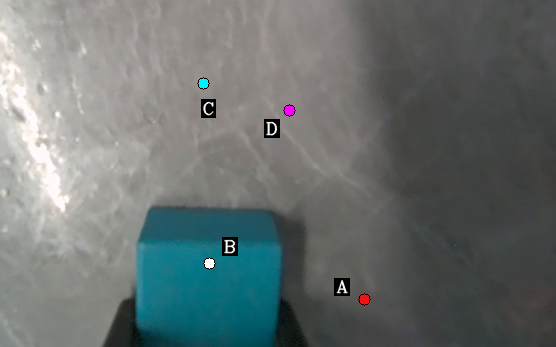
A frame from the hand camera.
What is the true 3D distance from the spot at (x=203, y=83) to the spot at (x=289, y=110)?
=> 1.8 centimetres.
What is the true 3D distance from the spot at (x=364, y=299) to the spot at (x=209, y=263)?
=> 4.0 centimetres.
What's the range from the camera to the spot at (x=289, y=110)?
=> 8.2 centimetres.
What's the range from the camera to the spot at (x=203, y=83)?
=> 7.5 centimetres.
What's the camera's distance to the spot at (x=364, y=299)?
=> 10.1 centimetres.
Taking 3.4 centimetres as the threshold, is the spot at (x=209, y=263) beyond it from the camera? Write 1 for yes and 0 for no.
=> 1
